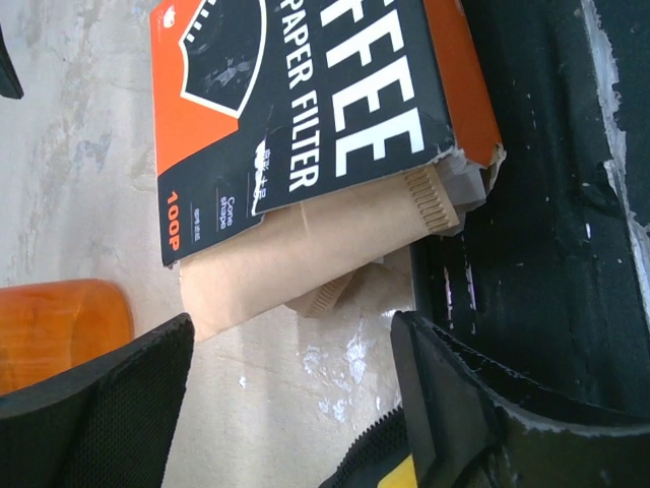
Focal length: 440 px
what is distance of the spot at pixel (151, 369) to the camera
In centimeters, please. About 10.8 cm.
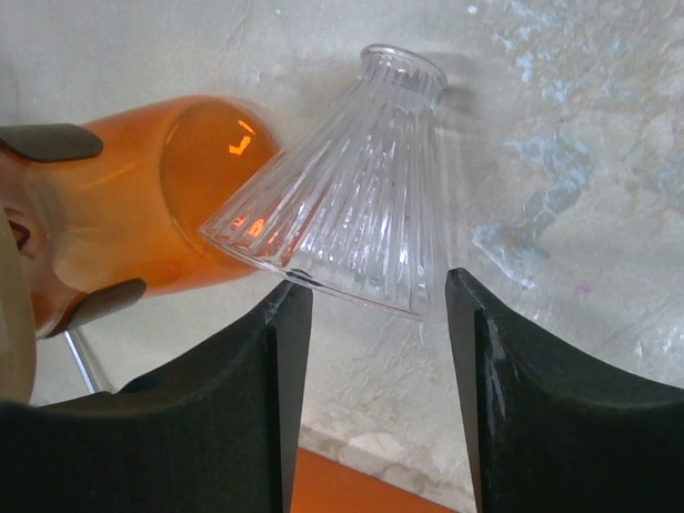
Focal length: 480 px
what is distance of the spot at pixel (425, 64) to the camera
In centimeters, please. About 18.5 cm.
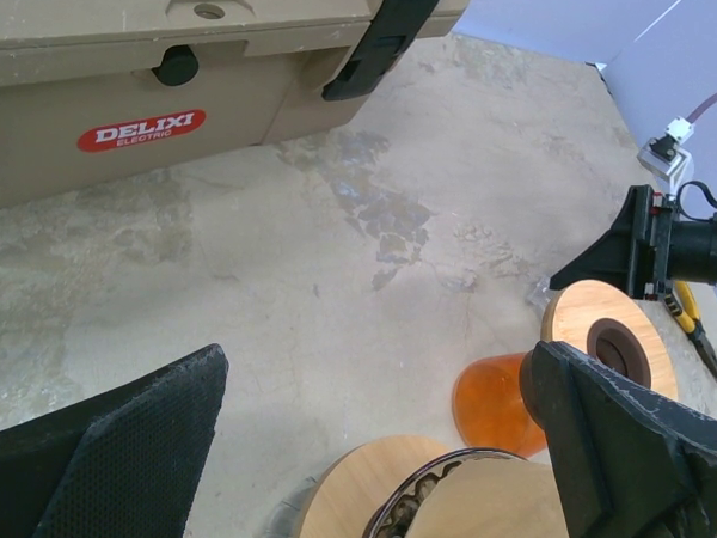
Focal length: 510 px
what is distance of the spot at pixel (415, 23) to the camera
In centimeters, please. About 32.5 cm.
